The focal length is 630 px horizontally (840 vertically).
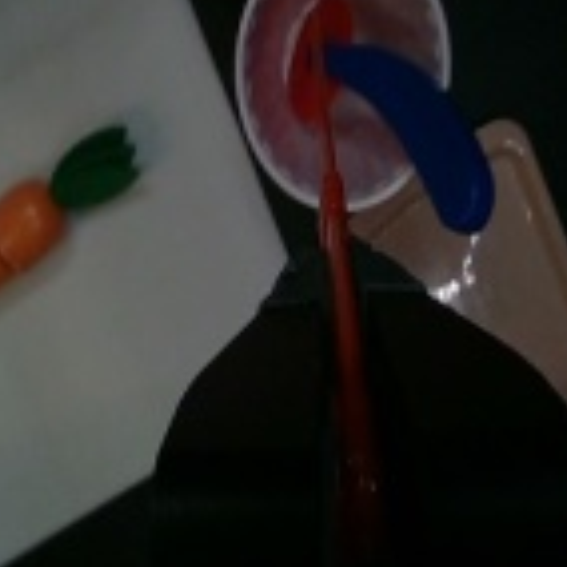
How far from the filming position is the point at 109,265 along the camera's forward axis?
41.3 centimetres

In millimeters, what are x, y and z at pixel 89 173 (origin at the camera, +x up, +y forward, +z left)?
(50, 376, 116)

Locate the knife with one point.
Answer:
(345,337)

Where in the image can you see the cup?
[273, 45]

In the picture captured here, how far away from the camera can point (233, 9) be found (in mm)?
377

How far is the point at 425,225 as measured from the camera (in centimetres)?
40.0

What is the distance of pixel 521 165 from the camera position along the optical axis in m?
0.387

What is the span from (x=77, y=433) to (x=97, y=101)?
0.554ft

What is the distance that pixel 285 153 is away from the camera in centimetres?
30.8

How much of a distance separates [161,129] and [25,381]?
6.27 inches

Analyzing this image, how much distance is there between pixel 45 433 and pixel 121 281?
0.098 meters

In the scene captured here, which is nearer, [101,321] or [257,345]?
[257,345]

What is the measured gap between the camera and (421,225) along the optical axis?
400mm

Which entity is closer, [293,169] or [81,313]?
[293,169]

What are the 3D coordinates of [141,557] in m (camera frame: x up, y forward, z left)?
(-0.141, 0.454, 0.098)

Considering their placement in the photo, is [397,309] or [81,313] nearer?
[397,309]

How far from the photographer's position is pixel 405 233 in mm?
402

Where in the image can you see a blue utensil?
(409, 137)

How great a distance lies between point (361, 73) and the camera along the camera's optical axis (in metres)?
0.306
